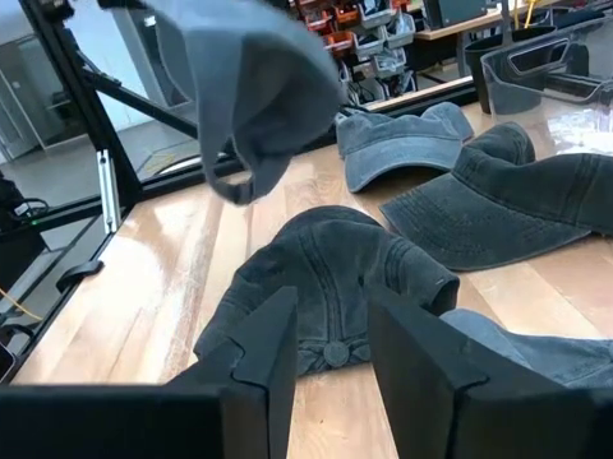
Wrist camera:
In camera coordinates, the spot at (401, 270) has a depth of 29 cm.
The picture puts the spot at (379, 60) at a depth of 236 cm.
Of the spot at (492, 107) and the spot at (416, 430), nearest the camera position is the spot at (416, 430).
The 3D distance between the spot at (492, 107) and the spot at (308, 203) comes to 26 cm.
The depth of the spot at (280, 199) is 58 cm.
